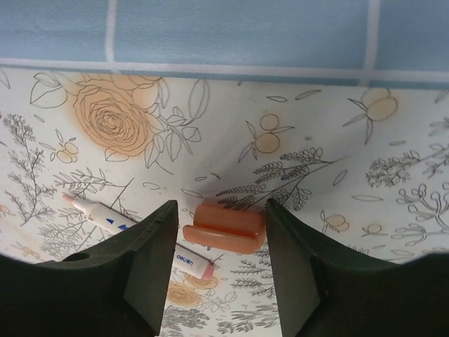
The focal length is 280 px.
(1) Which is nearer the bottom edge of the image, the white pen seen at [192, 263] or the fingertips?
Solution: The white pen seen at [192, 263]
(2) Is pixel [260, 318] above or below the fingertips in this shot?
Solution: Below
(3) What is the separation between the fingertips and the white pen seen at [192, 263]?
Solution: Roughly 63 mm
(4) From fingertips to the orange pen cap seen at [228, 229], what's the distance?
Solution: Roughly 13 mm
